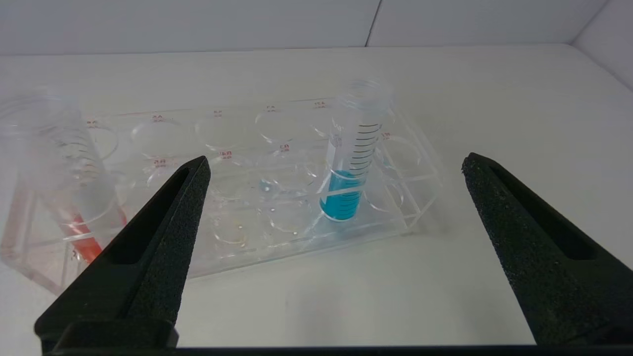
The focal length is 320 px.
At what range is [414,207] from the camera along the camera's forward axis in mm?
295

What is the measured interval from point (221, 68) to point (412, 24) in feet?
0.841

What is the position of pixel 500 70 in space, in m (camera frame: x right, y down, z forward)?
(0.277, -0.156, 0.468)

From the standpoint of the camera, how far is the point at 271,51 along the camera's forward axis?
387mm

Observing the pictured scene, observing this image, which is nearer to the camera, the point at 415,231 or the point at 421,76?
the point at 415,231

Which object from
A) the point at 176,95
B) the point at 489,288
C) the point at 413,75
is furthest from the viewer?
the point at 413,75

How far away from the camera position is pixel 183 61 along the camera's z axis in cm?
34.8

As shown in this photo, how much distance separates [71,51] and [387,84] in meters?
0.343

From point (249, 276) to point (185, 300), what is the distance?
0.149 ft

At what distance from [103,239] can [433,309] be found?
231mm

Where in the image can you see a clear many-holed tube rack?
(396, 148)

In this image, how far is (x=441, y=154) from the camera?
342mm

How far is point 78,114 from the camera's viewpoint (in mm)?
281

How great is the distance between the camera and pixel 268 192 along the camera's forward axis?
0.894 ft

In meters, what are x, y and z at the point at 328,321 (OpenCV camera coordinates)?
(0.011, 0.102, 0.223)

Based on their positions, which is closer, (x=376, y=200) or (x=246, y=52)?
(x=376, y=200)

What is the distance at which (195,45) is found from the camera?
13.82 inches

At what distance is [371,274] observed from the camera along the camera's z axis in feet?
0.819
